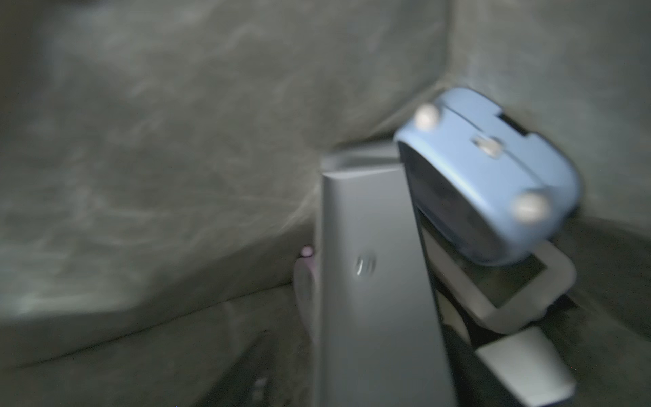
Camera distance of pixel <239, 335>? Tell me briefly.
=> Roughly 19.4 cm from the viewpoint.
how far is it pixel <243, 363> to pixel <223, 338>
Tell me briefly.
=> Close to 10.9 cm.
between pixel <401, 175> and pixel <463, 372> which is further from camera
Answer in a sentence.
=> Pixel <401, 175> is further away.
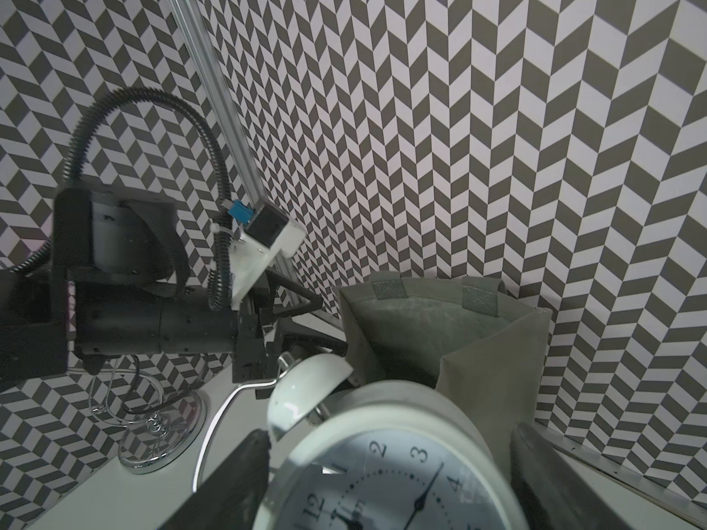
Camera distance of pixel <560, 125>? Tell me briefly.
=> Roughly 26.9 cm from the viewpoint.
how far is it pixel <694, 79> to pixel <539, 69>
Tell me briefly.
=> Close to 10.1 cm.
between pixel <589, 126> and pixel <44, 438> which is further from camera
Answer in a sentence.
=> Pixel <44, 438> is further away.
